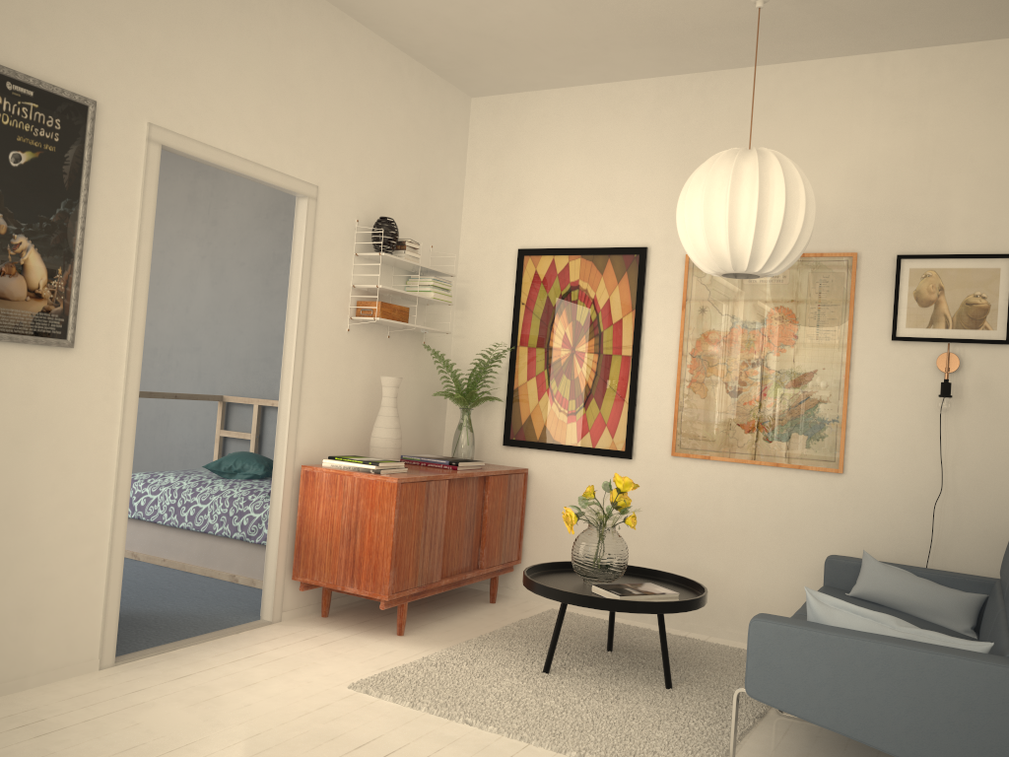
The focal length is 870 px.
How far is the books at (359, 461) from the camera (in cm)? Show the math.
Endpoints: (328, 456), (404, 465)
Actual span: about 35.8 cm
Span in pixels = sqrt((404 - 328)^2 + (465 - 456)^2) = 77 px
Distance = focal length * actual span / span in pixels = 870 * 35.8 / 77 = 404.5 cm
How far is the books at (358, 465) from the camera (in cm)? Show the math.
Endpoints: (321, 464), (405, 469)
Actual span: about 39.2 cm
Span in pixels = sqrt((405 - 321)^2 + (469 - 464)^2) = 84 px
Distance = focal length * actual span / span in pixels = 870 * 39.2 / 84 = 406.0 cm
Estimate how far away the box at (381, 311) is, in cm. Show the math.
Endpoints: (355, 307), (409, 313)
Actual span: about 27.6 cm
Span in pixels = sqrt((409 - 355)^2 + (313 - 307)^2) = 54 px
Distance = focal length * actual span / span in pixels = 870 * 27.6 / 54 = 444.7 cm
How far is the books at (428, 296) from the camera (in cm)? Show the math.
Endpoints: (411, 292), (452, 300)
Actual span: about 23.0 cm
Span in pixels = sqrt((452 - 411)^2 + (300 - 292)^2) = 42 px
Distance = focal length * actual span / span in pixels = 870 * 23.0 / 42 = 476.4 cm
